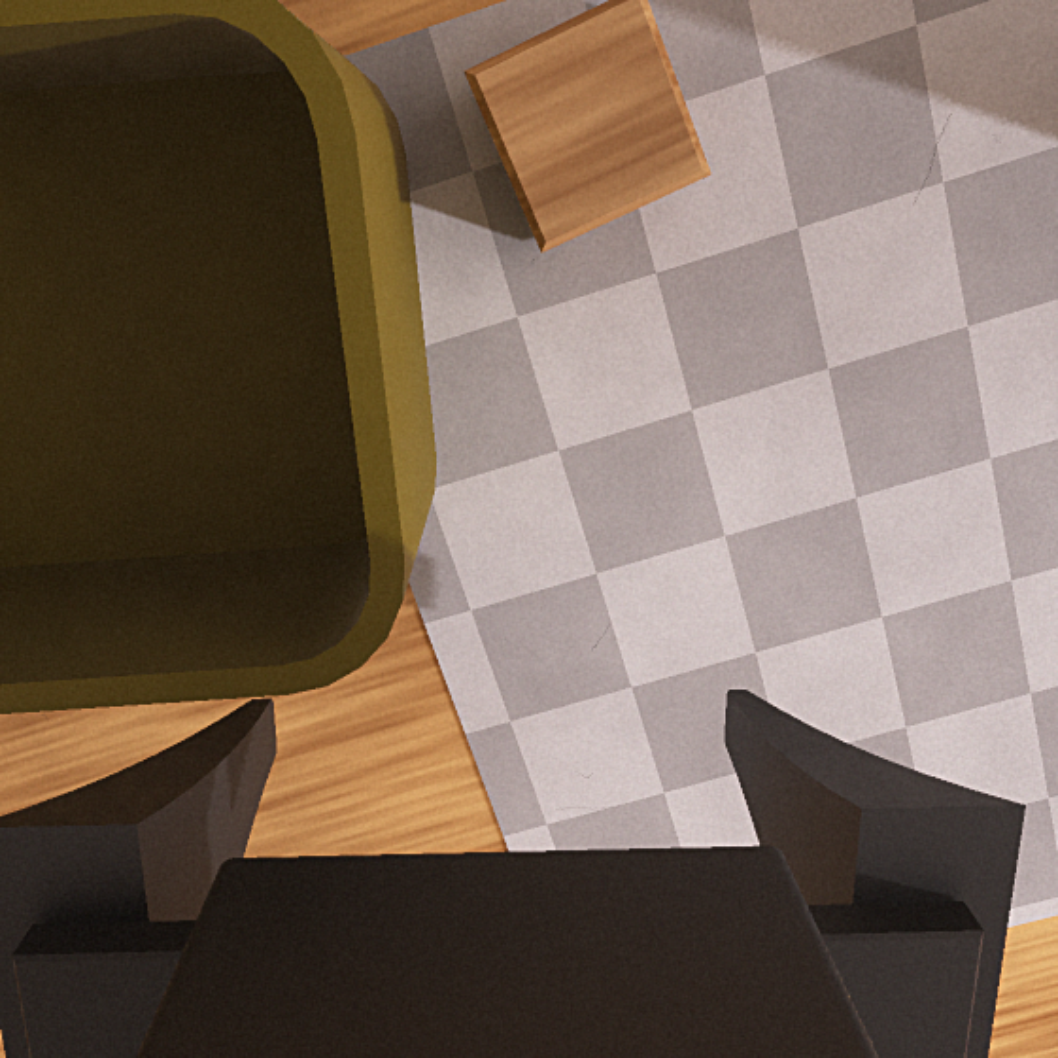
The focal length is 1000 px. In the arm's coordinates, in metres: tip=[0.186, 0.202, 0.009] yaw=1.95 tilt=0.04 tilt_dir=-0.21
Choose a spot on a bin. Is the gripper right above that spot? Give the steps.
Bin: at (201, 356)
Where the gripper would land: (504, 654)
Gap right in the picture ~ -0.054 m
Gap up in the picture ~ 0.060 m
Picture right, in the arm's axes = (cos(yaw), sin(yaw)) = (cos(1.95), sin(1.95)) = (-0.370, 0.929)
Picture up, in the arm's axes = (-sin(yaw), cos(yaw)) = (-0.929, -0.370)
Move = gap right * picture right + gap up * picture up = -0.054 * (-0.370, 0.929) + 0.060 * (-0.929, -0.370) = (-0.036, -0.072) m
Goal = tip + move = (0.186, 0.202) + (-0.036, -0.072) = (0.150, 0.130) m
Length of the move = sqrt((-0.036)**2 + (-0.072)**2) = 0.080 m
Lined up (within 0.02 m)? 0.080 >= 0.02, so no
